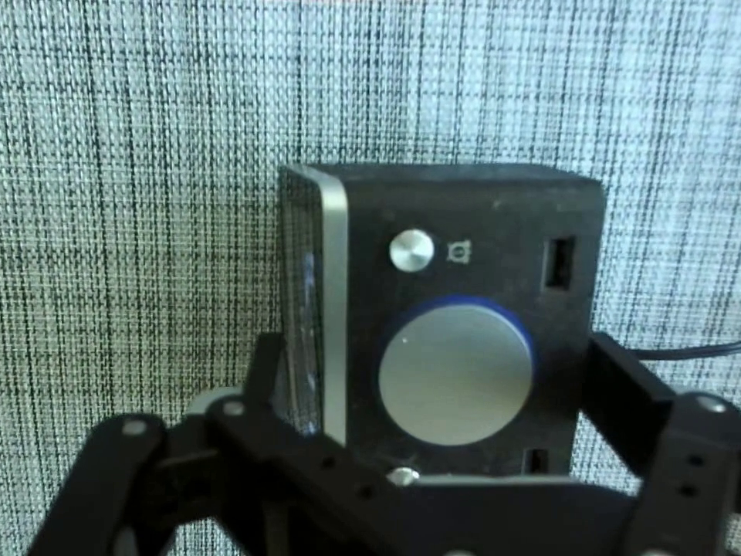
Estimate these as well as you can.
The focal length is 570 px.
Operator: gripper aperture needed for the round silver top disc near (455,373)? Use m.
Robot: 0.039
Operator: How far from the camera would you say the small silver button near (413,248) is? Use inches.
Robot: 5.3
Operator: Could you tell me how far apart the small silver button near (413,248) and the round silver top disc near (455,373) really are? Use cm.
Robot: 3.3
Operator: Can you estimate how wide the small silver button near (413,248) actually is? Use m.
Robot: 0.011
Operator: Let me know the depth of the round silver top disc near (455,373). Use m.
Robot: 0.141
